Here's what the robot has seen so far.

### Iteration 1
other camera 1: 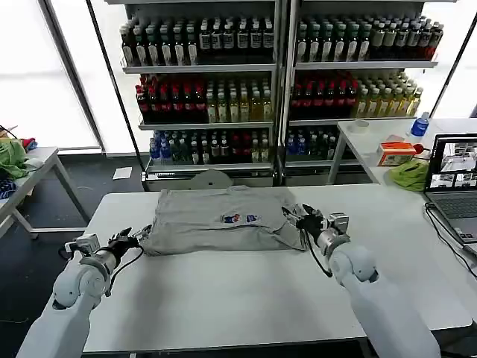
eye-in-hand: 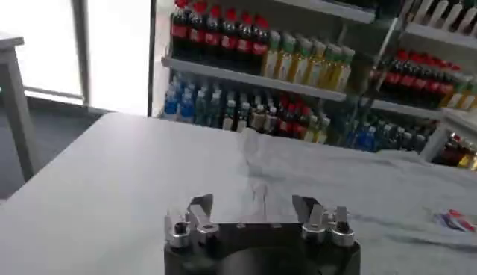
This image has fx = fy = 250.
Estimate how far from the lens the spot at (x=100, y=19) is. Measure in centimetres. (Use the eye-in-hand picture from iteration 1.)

around 157.8 centimeters


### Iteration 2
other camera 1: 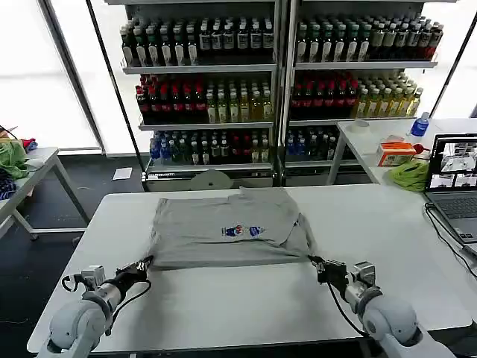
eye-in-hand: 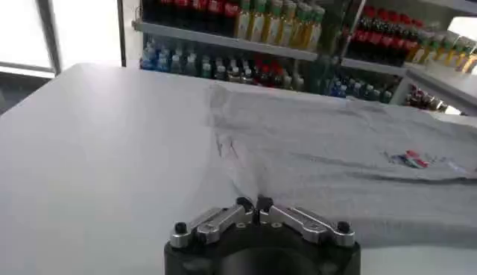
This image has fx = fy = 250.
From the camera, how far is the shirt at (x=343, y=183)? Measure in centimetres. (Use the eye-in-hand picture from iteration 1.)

around 38.0 centimeters

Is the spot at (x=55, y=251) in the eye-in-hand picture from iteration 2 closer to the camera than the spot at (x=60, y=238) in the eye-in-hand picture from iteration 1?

yes

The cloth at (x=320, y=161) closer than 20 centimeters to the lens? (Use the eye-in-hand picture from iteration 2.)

no

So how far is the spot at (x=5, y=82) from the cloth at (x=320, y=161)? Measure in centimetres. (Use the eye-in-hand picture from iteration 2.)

around 234.7 centimeters

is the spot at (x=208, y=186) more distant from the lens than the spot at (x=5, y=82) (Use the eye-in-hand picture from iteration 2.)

no

